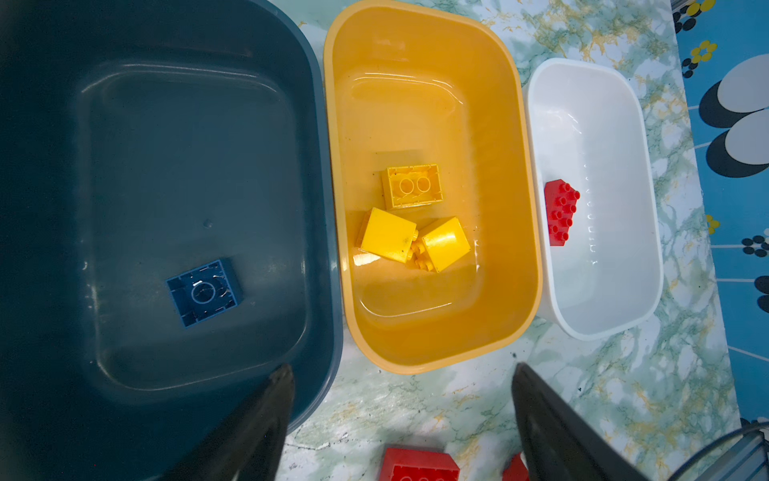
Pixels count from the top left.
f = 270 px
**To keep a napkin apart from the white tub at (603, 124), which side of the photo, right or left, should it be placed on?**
left

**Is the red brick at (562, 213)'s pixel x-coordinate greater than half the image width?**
yes

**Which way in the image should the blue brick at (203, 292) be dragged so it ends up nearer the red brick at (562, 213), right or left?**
right

